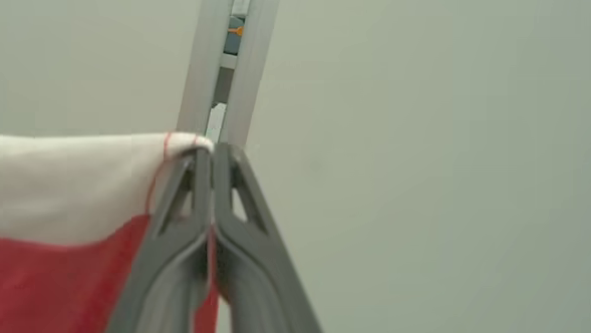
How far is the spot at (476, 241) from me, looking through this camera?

62.4 cm

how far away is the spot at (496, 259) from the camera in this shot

62.9 cm

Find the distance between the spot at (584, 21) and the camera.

58.0 cm

